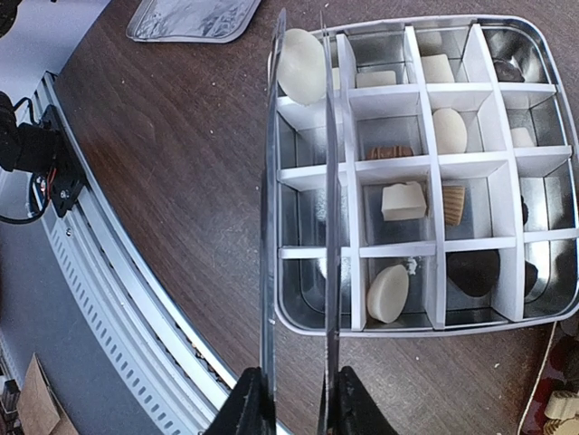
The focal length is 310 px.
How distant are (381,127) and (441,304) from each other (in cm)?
12.5

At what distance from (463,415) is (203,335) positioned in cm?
22.0

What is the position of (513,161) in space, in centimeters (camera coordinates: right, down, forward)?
(11.7, -2.8, 13.4)

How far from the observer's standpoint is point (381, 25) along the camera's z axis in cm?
16.0

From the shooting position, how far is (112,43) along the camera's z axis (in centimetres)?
32.8

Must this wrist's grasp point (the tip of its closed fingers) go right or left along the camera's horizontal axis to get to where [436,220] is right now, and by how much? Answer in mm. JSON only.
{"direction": "right", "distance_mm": 71}

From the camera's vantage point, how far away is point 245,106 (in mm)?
246

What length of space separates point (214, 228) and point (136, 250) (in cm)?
9.7

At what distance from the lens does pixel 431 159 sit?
5.85 inches

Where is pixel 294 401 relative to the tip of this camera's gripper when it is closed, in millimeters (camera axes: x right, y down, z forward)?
(-1, 91, 119)

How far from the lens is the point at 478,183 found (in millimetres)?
180

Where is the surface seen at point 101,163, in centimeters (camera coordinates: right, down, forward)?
(-22.1, -5.9, 30.2)

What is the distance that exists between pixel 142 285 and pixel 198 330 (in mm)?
75

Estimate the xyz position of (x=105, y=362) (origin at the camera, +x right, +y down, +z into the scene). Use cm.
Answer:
(-21.4, 16.6, 27.5)

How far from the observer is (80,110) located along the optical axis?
0.333 metres

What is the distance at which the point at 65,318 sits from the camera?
11.99 inches

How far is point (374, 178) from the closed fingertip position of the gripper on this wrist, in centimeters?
12.3

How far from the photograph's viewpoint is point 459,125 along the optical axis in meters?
0.170

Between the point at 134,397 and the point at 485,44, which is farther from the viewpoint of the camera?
the point at 134,397

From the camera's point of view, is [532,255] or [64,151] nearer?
[532,255]

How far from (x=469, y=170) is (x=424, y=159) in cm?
3.6

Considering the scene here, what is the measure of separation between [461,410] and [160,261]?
0.280 meters

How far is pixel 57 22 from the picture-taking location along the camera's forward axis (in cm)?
32.4

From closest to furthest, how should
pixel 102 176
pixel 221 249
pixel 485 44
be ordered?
pixel 485 44 → pixel 221 249 → pixel 102 176

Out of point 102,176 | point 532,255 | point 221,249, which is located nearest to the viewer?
point 532,255

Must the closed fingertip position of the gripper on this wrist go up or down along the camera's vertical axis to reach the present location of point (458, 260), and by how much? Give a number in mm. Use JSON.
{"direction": "up", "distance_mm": 27}

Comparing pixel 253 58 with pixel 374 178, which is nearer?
pixel 374 178
